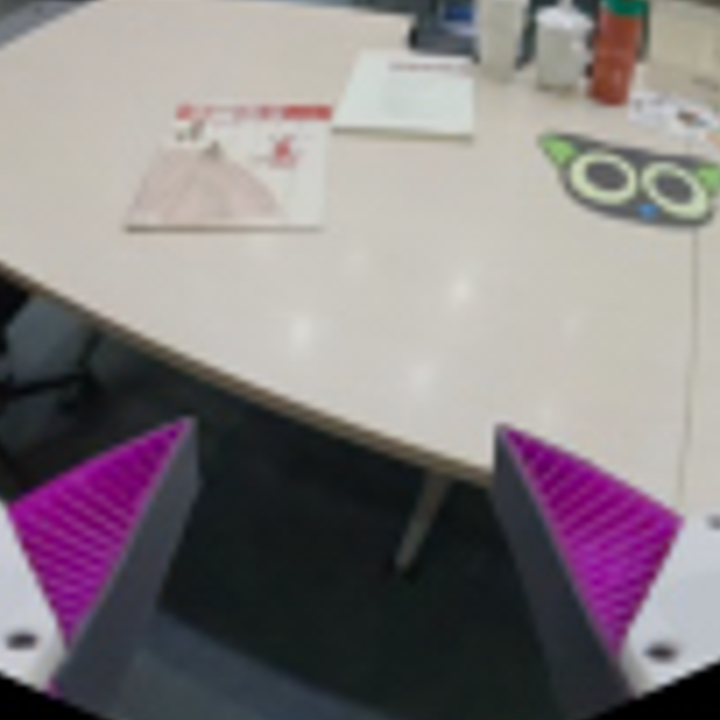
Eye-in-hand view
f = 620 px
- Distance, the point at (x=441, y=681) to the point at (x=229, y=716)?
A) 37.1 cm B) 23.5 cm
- A)
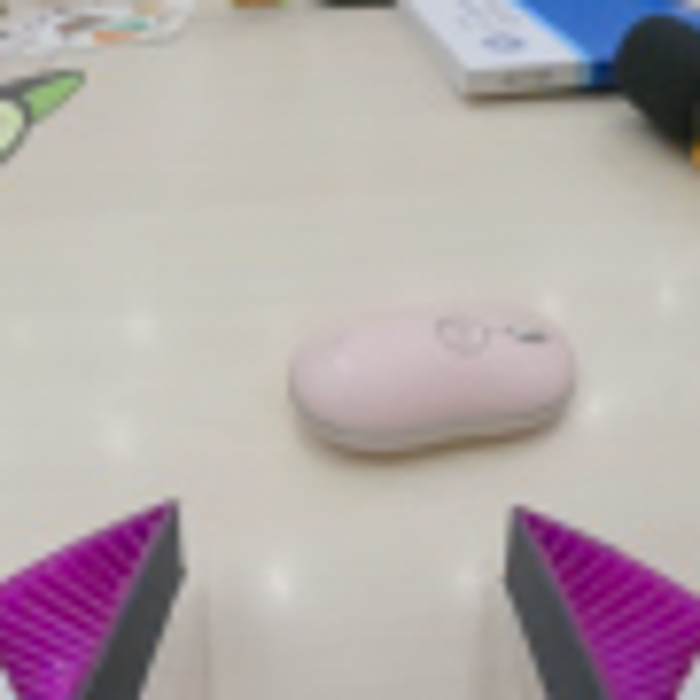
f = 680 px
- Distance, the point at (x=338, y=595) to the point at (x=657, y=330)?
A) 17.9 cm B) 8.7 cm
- A)
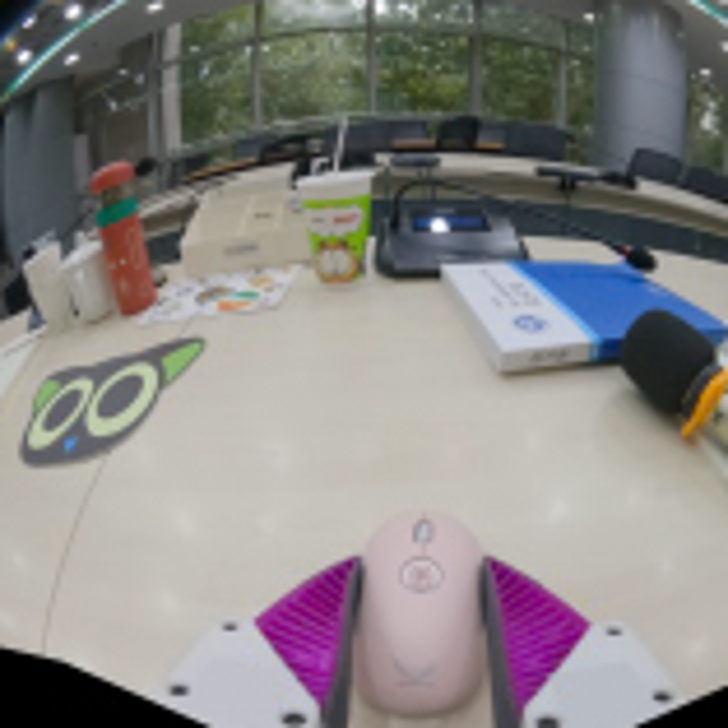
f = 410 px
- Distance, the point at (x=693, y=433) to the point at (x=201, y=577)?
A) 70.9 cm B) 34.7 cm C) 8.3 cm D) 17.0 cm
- B)
